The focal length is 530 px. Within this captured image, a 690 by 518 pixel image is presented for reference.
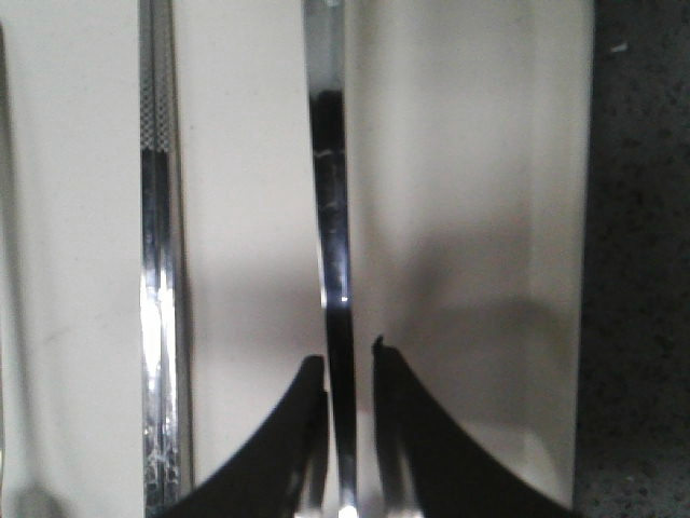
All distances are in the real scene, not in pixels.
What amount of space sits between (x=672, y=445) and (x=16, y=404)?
17.6 centimetres

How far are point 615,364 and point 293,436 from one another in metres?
0.082

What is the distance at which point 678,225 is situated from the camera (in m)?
0.117

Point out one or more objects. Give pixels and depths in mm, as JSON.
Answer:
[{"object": "chopsticks", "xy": [156, 270], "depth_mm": 141}, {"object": "handle", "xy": [329, 216], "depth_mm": 95}]

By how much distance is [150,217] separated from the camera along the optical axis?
0.450ft

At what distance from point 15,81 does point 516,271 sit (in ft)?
0.453

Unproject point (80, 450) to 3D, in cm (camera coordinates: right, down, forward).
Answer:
(-7.6, 5.9, 15.6)

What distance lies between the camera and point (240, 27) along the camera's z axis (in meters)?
0.128

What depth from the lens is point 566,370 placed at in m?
0.124

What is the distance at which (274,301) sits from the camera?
137mm

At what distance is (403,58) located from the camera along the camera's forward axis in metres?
0.121

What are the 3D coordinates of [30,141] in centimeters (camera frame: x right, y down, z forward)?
(-8.4, -2.8, 14.4)

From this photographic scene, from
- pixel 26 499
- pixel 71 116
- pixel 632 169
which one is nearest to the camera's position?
pixel 632 169

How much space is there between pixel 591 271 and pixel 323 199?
0.221 ft

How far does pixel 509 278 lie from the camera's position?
0.124 meters

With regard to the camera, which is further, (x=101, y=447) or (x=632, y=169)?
(x=101, y=447)

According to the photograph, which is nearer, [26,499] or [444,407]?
[444,407]

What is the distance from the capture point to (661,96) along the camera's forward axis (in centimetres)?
11.4
